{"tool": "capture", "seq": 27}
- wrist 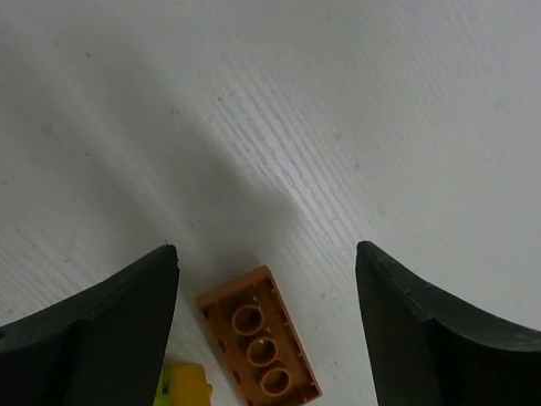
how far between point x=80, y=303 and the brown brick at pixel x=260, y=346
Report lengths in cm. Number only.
10.1
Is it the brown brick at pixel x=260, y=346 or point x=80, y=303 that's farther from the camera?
brown brick at pixel x=260, y=346
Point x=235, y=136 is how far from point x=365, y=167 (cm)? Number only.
5.8
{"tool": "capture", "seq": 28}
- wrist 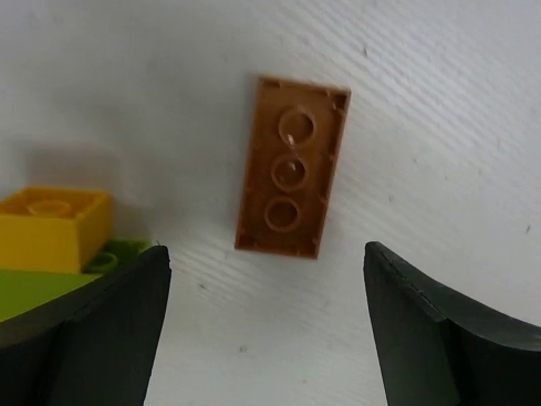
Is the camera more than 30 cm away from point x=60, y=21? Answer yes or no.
no
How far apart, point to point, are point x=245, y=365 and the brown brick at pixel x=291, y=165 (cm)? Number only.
9.3
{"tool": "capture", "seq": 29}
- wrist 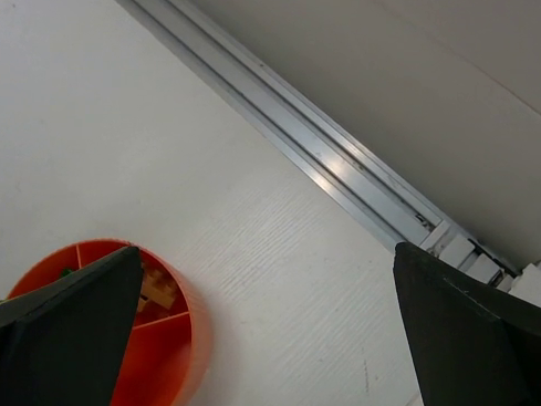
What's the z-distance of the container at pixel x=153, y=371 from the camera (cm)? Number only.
35.6
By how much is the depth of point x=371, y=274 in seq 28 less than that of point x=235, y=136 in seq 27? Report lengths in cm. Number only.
3.4
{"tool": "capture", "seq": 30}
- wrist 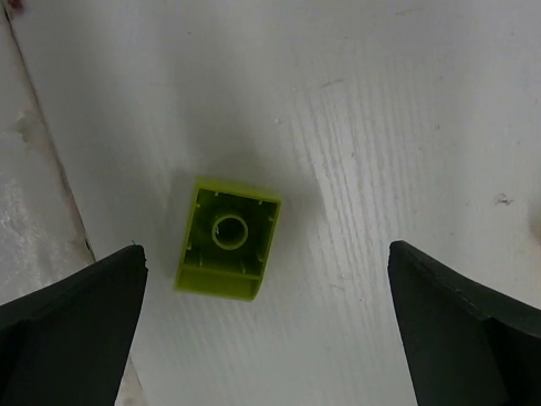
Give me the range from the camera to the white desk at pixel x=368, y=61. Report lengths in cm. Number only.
17.5
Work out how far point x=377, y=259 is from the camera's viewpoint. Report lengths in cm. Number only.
19.6
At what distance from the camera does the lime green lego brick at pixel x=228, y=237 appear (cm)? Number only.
16.3
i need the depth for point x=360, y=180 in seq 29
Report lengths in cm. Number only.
45.6
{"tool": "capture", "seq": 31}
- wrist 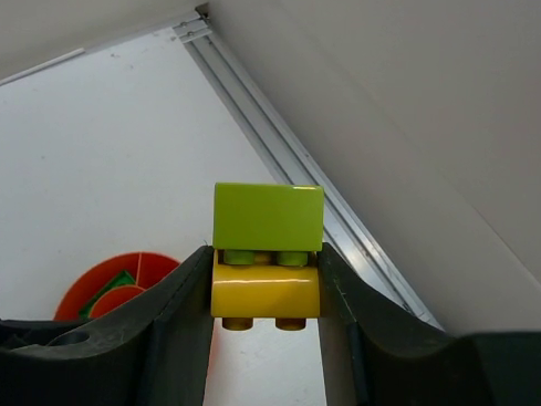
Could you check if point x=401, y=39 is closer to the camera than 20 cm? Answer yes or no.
no
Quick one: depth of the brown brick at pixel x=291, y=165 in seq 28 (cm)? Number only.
16.5
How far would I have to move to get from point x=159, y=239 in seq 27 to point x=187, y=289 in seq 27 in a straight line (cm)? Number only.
2.4
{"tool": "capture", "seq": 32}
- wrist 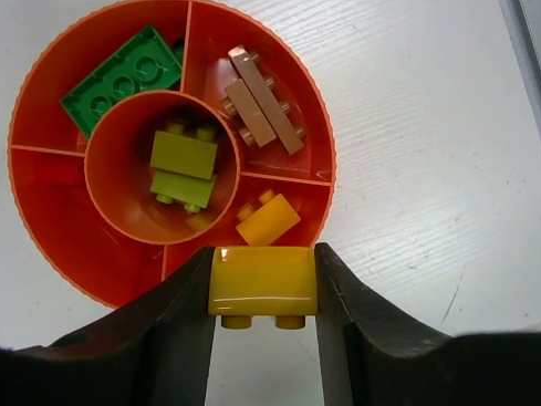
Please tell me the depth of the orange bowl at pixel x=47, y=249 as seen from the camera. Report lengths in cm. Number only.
20.4
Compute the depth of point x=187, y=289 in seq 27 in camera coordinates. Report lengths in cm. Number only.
17.7
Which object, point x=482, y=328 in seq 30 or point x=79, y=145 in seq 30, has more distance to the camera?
point x=79, y=145 in seq 30
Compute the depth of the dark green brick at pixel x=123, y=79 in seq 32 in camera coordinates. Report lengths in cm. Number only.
22.5
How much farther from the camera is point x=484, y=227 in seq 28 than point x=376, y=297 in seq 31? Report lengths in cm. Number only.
8.1
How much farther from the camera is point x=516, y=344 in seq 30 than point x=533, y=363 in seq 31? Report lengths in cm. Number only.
3.6
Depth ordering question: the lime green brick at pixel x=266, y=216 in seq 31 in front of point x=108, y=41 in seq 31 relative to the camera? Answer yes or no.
yes
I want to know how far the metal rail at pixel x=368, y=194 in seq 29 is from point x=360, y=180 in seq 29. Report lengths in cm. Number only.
1.7
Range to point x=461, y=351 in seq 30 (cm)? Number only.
8.8
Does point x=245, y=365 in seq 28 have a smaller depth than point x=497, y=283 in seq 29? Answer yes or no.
yes
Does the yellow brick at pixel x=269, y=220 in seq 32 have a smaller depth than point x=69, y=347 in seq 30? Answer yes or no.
no
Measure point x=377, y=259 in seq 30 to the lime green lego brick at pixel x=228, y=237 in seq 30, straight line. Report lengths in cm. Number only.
7.3
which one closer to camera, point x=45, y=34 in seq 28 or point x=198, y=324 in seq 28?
point x=45, y=34 in seq 28
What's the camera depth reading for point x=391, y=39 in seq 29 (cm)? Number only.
35.1
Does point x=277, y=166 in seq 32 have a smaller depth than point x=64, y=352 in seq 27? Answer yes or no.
no
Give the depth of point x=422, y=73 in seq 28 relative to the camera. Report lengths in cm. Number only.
15.5
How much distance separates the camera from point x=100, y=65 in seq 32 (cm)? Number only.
22.0
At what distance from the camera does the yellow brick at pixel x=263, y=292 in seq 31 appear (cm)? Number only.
12.8
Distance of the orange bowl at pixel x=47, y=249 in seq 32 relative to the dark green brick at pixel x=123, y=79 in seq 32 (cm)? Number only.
9.2
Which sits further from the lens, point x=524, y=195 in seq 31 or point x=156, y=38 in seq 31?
point x=156, y=38 in seq 31
